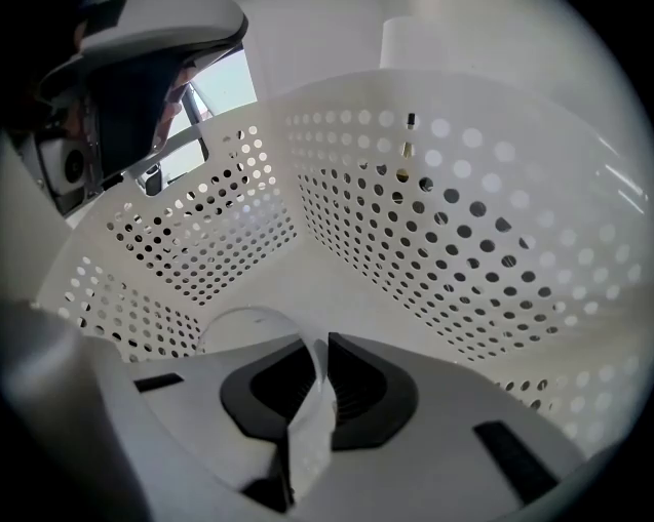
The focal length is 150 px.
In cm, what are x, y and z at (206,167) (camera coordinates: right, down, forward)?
(-12.3, -9.5, 12.0)

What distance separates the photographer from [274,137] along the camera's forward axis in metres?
0.143

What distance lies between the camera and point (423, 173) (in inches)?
2.96

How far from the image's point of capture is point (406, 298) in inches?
6.11

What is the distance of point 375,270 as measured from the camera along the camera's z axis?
170 millimetres

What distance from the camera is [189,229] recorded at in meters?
0.139

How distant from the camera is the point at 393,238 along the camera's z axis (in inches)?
4.88

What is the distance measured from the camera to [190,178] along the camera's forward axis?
11.5 centimetres

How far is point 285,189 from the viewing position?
19.0 centimetres

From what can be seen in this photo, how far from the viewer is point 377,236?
13.8 cm
